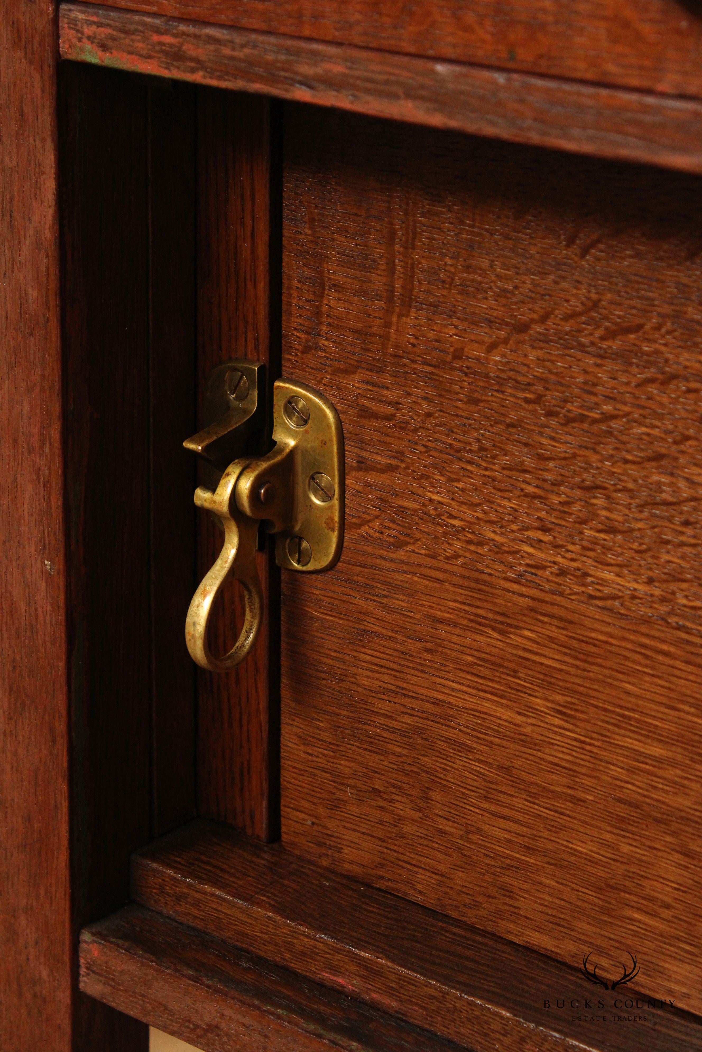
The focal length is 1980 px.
what is distance of the brass loop handle to the camera
(in centimeters) Answer in JSON.
Answer:
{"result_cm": 49.8}
What's the camera depth reading for the brass latch (centimeters)? Answer in JSON.
Answer:
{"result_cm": 49.4}
Say the depth of the point at <290, 164>. (in centimeters) Answer in JSON.
Answer:
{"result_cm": 48.2}
